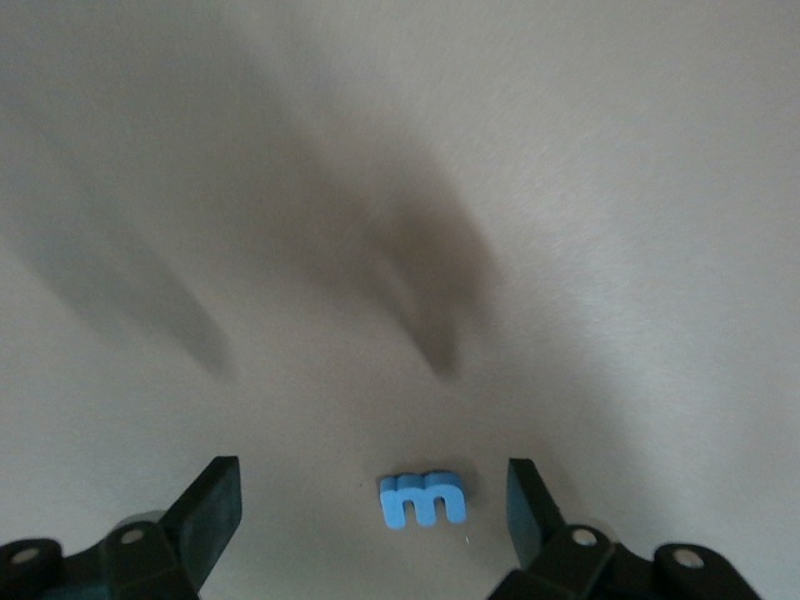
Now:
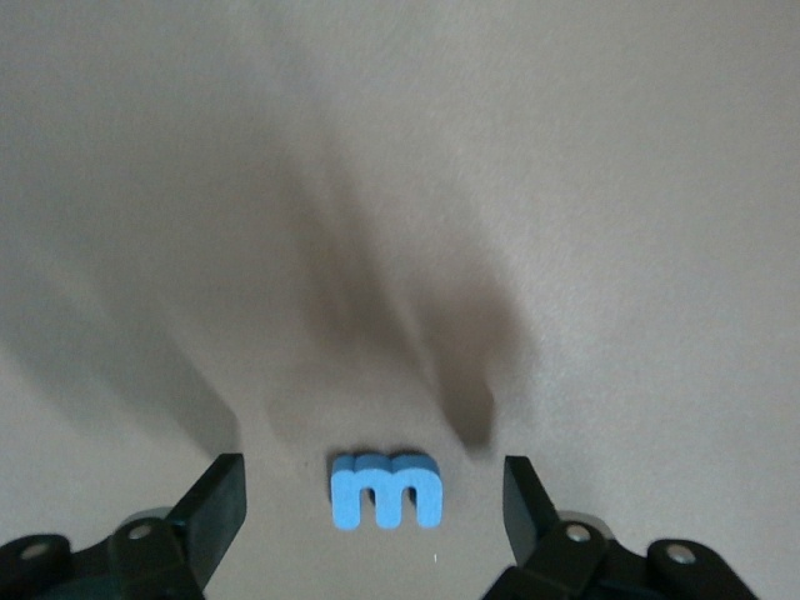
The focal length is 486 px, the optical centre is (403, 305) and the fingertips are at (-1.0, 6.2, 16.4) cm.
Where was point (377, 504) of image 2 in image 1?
[416, 510]
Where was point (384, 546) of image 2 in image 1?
[427, 536]
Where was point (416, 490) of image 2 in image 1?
[444, 499]
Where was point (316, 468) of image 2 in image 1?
[369, 487]
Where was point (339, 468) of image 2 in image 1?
[385, 487]
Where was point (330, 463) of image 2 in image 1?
[378, 483]
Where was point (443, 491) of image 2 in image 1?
[464, 497]
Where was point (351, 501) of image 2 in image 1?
[397, 510]
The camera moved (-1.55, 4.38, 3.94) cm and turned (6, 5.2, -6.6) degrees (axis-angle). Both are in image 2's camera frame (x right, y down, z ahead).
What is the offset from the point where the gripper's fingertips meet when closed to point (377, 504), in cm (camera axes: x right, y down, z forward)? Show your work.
Match in image 1: (416, 510)
Lens distortion: small
Corrected for the turn = (416, 510) rotated by (-6, -5.2, 6.6) degrees = (343, 571)
Parallax in y = 571 - 504 = 67 px
Pixels from centre = 571 - 305 = 266 px
Depth = (focal length * move down - pixels from centre * move ahead) / parallax = (486 * 4.38 - 266 * 3.94) / 67 = (2128.68 - 1048.04) / 67 = 1080.64 / 67 = 16.1 cm
Right of the camera = (x - centre x) * depth / focal length = (377 - 403) * 16.1 / 486 = -0.9 cm
Down from the camera = (y - centre y) * depth / focal length = (504 - 305) * 16.1 / 486 = 6.6 cm
Offset = (right, down, depth) - fingertips = (-0.9, 6.6, 16.1) - (-1.0, 6.2, 16.4) = (0.1, 0.4, -0.3) cm
Between the fingers? yes
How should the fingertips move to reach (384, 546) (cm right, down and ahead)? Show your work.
Match in image 1: (427, 536)
Lens distortion: small
Corrected for the turn = (427, 536) rotated by (-6, -5.2, 6.6) degrees = (352, 601)
Parallax in y = 601 - 546 = 55 px
Pixels from centre = 601 - 305 = 296 px
Depth = (focal length * move down - pixels from centre * move ahead) / parallax = (486 * 4.38 - 296 * 3.94) / 55 = (2128.68 - 1166.24) / 55 = 962.44 / 55 = 17.5 cm
Right of the camera = (x - centre x) * depth / focal length = (384 - 403) * 17.5 / 486 = -0.7 cm
Down from the camera = (y - centre y) * depth / focal length = (546 - 305) * 17.5 / 486 = 8.7 cm
Offset = (right, down, depth) - fingertips = (-0.7, 8.7, 17.5) - (-1.0, 6.2, 16.4) = (0.3, 2.5, 1.1) cm
Between the fingers? no
